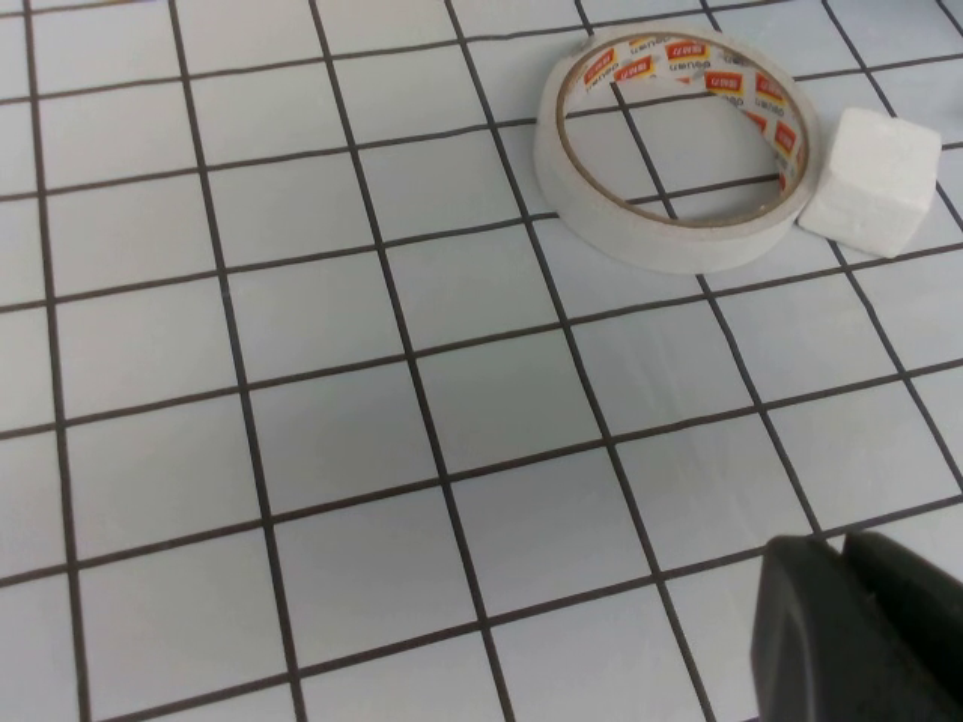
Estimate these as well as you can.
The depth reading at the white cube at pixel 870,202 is 32.4 cm.
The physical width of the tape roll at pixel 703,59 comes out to 10.2 cm.
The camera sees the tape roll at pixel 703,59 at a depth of 36.7 cm.
